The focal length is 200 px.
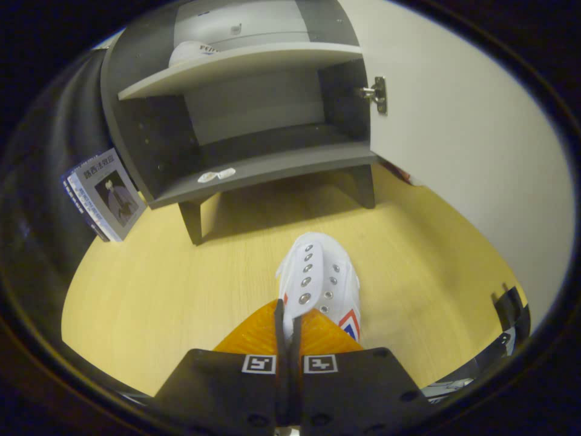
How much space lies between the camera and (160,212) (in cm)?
46.3

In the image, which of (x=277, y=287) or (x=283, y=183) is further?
(x=283, y=183)

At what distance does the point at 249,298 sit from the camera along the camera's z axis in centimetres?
24.7

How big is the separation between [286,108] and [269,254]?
41.3 centimetres

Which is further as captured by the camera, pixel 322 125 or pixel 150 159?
pixel 322 125

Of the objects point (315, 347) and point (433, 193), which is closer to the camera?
point (315, 347)

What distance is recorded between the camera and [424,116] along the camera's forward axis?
139mm

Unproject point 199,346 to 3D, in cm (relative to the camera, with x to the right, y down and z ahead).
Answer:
(-12.2, 19.4, 18.8)

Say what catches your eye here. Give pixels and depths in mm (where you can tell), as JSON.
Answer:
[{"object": "book", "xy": [104, 194]}, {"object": "white lace-less shoe", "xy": [321, 280]}, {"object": "small white packet", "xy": [212, 175], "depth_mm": 268}, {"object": "wooden floor", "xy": [152, 284], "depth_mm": 269}, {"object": "grey shoe cabinet", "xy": [237, 121], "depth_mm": 438}]

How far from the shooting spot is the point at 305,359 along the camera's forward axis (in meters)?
0.065

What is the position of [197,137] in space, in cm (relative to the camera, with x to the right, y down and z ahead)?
(-24.1, -24.4, 43.7)

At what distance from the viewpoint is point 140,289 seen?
0.259 m

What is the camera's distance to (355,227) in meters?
0.317

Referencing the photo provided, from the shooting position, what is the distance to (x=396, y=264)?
9.84 inches

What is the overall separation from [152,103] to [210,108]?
19.7cm

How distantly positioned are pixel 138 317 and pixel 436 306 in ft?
1.491

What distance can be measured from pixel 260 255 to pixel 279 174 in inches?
5.71

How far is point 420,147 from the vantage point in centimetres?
16.4
